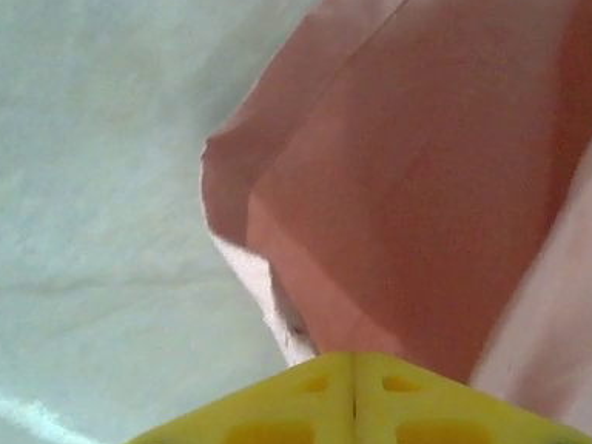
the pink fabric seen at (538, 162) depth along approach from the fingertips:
5.1 inches
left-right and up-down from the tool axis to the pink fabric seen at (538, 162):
right by 2.7 inches; down by 1.0 inches
